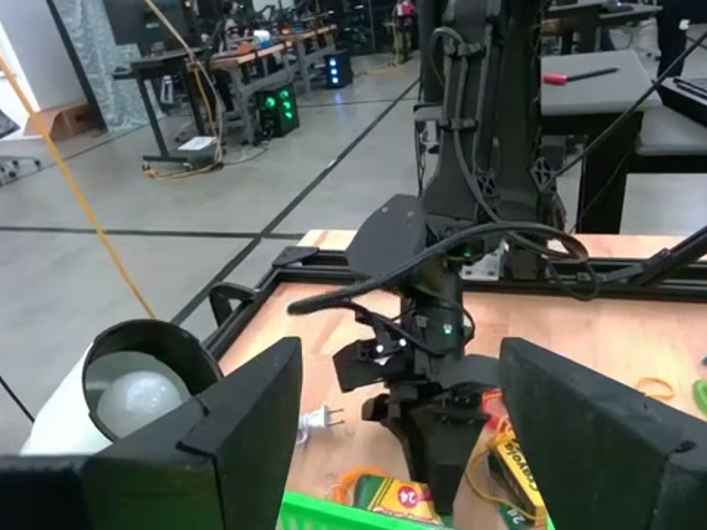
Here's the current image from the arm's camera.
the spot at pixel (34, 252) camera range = 3.22 m
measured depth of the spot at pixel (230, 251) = 2.84 m
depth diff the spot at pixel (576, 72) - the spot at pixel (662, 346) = 0.58 m
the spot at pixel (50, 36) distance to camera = 5.65 m
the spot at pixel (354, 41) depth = 6.21 m
